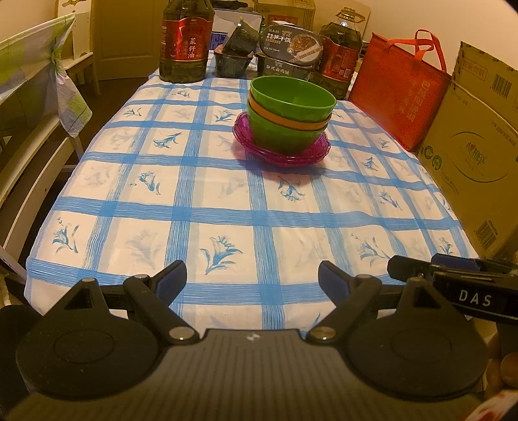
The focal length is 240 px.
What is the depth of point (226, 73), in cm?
70.9
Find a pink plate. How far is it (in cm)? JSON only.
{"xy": [311, 155], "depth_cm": 39.8}
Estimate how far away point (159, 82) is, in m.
0.638
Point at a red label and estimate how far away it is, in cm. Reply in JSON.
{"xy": [186, 38], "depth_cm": 55.6}
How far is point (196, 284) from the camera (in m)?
0.264
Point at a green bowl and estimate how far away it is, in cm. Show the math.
Pixel: (275, 138)
Opposite edges: (249, 124), (311, 143)
Size in the image = √((311 - 249)² + (143 - 124)²) = 65 px
Actual size ≈ 11.0 cm
Distance from the camera = focal length · actual size / size in the image = 240 · 11.0 / 65 = 40.6 cm
